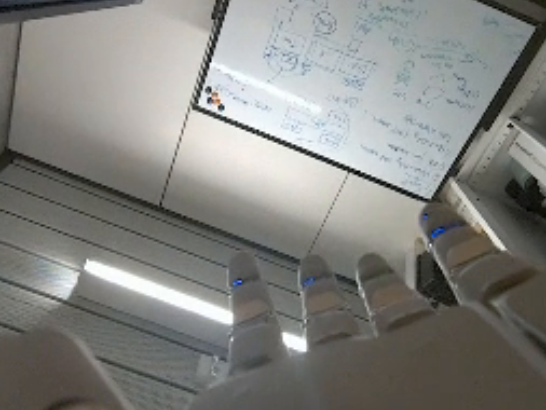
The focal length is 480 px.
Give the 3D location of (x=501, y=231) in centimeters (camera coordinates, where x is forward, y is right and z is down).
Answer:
(199.3, 87.8, 10.1)

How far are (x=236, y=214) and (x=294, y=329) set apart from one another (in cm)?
69.1

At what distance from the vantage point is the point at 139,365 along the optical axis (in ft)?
5.676

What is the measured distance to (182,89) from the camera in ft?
7.675

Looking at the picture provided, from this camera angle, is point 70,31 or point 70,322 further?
point 70,31

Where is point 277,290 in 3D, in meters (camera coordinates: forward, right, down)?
(2.441, 0.007, 0.401)

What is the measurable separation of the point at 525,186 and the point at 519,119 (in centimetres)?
26.3

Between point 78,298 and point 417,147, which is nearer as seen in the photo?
point 78,298

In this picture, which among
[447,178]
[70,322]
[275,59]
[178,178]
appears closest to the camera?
[70,322]

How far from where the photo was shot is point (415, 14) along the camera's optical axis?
1.952m

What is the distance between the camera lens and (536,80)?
2.113 metres

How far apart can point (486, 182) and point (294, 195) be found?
2.941ft

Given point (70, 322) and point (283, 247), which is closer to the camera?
point (70, 322)

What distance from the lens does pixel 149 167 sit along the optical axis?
8.285 ft

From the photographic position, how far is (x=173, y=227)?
2.516 m

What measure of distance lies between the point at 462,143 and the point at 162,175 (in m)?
1.456

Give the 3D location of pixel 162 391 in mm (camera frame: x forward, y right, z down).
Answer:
(1678, -405, 622)

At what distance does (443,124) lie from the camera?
84.41 inches

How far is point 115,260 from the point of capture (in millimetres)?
2143

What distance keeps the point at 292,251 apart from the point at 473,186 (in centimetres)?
95.8

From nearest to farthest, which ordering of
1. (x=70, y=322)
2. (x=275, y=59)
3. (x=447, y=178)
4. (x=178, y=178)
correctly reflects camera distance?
(x=70, y=322) < (x=275, y=59) < (x=447, y=178) < (x=178, y=178)

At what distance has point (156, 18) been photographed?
7.211 feet

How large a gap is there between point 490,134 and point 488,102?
0.559 ft
